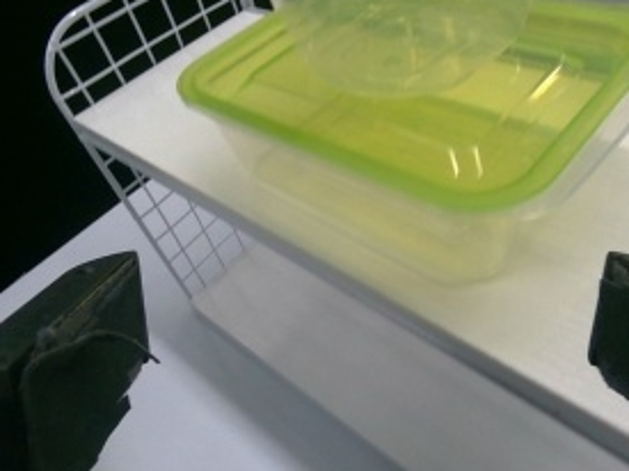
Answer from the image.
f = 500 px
| depth of the surface at (401, 451) | 31 cm |
| foreground pick, the surface at (35, 122) vs the surface at (550, 1) | the surface at (550, 1) |
| distant one of the surface at (241, 332), the surface at (449, 270) | the surface at (241, 332) |
| the surface at (456, 270) z-depth | 17 cm |
| the surface at (566, 140) z distance from camera | 13 cm |
